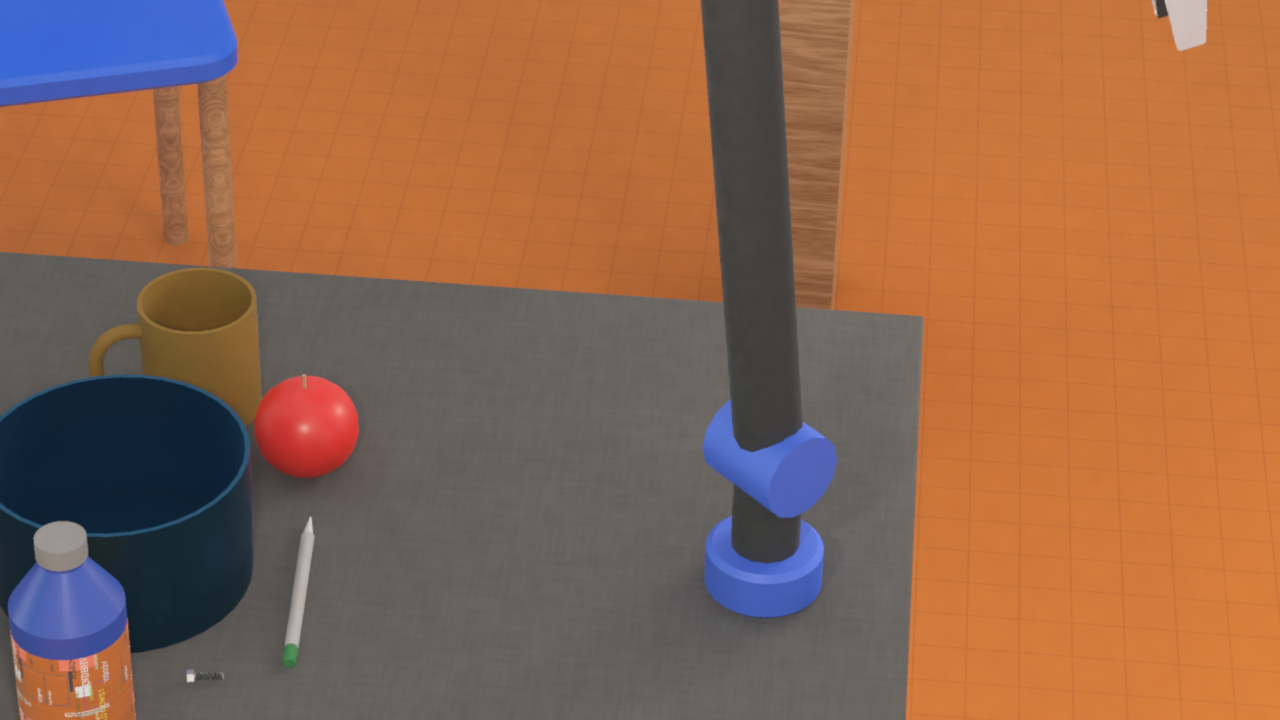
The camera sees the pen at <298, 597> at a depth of 6.9 feet.
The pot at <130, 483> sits 7.2 feet from the camera.
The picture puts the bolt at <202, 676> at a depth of 6.7 feet.
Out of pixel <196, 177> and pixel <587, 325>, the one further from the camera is pixel <196, 177>.
